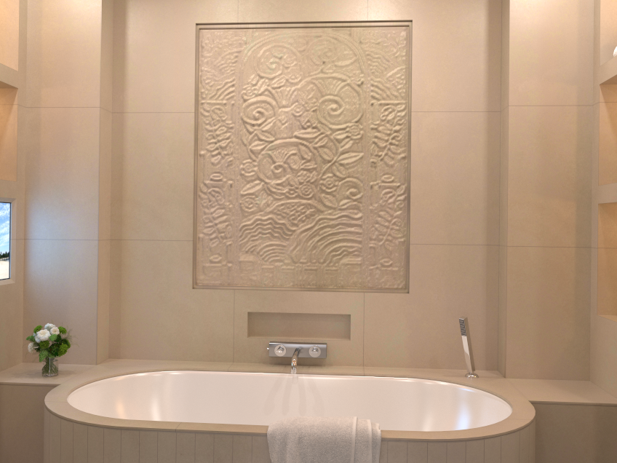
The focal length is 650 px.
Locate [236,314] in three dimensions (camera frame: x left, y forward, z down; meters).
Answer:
(0.36, 3.19, 0.41)

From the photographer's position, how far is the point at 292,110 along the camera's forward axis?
320 centimetres

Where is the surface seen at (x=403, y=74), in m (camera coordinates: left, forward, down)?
(-0.46, 3.16, -0.77)

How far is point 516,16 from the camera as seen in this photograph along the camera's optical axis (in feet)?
9.67

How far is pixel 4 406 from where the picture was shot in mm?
2729

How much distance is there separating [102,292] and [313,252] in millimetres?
1052

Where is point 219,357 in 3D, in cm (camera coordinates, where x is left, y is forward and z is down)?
(44, 320, 62)

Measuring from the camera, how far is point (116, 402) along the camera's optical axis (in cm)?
288

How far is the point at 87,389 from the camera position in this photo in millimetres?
2749

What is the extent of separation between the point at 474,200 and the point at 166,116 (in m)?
1.57

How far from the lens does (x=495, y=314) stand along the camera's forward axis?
3.11m

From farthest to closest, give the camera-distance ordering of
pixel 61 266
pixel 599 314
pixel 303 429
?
pixel 61 266 → pixel 599 314 → pixel 303 429

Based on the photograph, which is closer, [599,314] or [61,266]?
[599,314]

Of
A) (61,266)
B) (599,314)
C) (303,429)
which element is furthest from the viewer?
(61,266)

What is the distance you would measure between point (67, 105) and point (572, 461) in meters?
2.73

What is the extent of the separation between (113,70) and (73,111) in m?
0.31

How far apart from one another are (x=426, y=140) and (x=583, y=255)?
2.89 feet

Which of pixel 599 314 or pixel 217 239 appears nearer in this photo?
pixel 599 314

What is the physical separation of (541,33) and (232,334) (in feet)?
6.66

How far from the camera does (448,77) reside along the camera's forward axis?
3117mm

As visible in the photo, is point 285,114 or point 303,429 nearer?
point 303,429

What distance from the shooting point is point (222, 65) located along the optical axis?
127 inches

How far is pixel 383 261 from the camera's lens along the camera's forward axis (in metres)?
3.17
